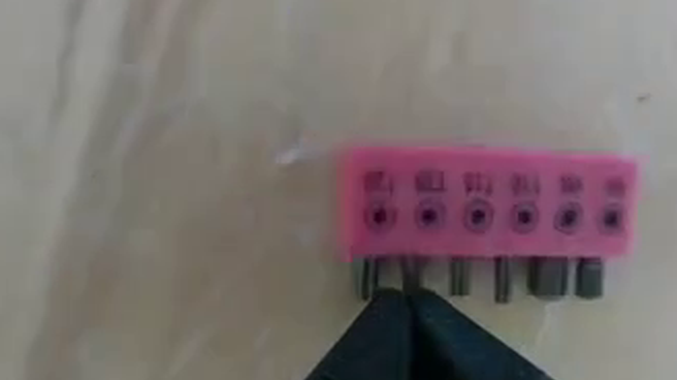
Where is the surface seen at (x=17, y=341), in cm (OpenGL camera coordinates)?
(-4.8, -2.3, -9.7)

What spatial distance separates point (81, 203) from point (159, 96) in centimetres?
2.0

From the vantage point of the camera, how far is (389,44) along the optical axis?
0.107 m

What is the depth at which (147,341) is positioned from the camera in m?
0.101

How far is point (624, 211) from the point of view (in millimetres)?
108

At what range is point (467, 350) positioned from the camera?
8.0 cm

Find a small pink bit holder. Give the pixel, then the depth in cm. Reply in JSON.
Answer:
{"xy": [488, 205], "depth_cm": 10.2}

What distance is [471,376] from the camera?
0.073 metres

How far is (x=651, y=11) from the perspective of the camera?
4.58 inches

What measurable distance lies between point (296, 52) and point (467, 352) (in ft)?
0.171

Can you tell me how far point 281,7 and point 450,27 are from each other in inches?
1.08

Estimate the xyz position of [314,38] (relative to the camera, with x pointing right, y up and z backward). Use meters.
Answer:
(-0.004, 0.023, -0.104)

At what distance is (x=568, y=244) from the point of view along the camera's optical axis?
106 millimetres

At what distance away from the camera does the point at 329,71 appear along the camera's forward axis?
0.345 feet

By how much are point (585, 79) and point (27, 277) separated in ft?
0.311
